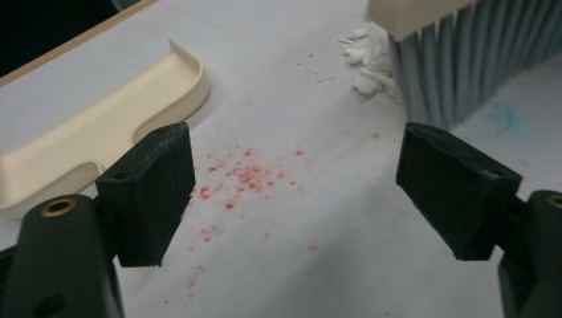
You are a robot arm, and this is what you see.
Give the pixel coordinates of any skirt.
No skirt in view.
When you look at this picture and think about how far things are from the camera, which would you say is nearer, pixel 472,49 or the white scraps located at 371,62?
pixel 472,49
